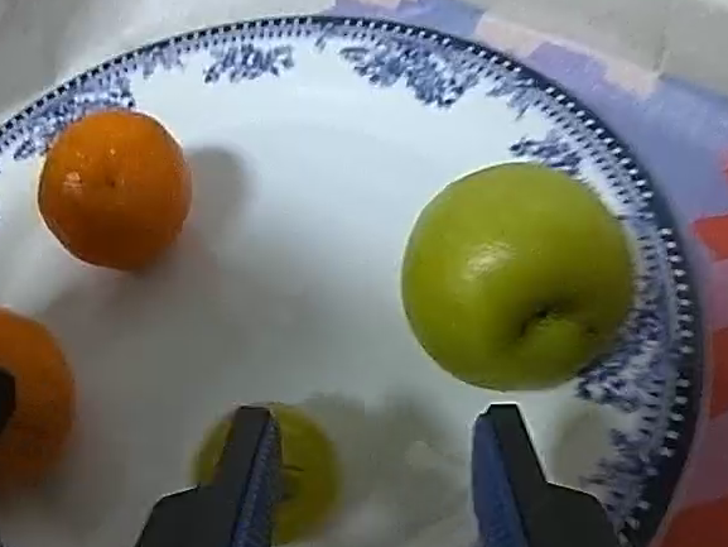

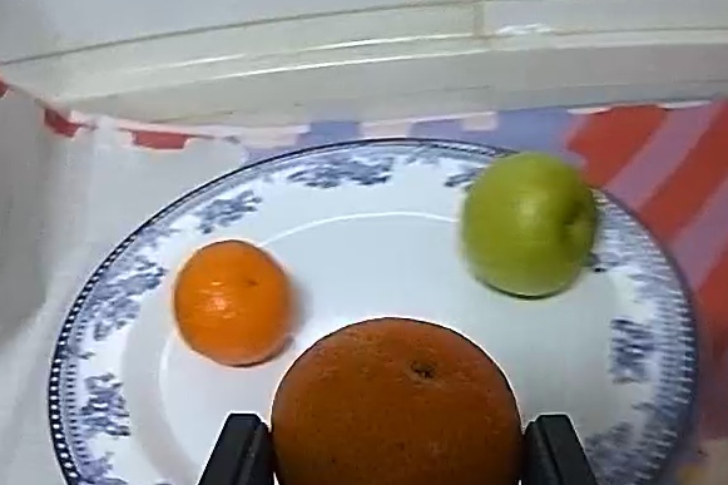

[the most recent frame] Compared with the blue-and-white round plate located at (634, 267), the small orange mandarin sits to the left in the photo.
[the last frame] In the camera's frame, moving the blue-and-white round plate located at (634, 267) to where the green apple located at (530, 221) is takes 42 millimeters left, 16 millimeters up and 18 millimeters back.
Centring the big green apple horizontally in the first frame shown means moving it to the left.
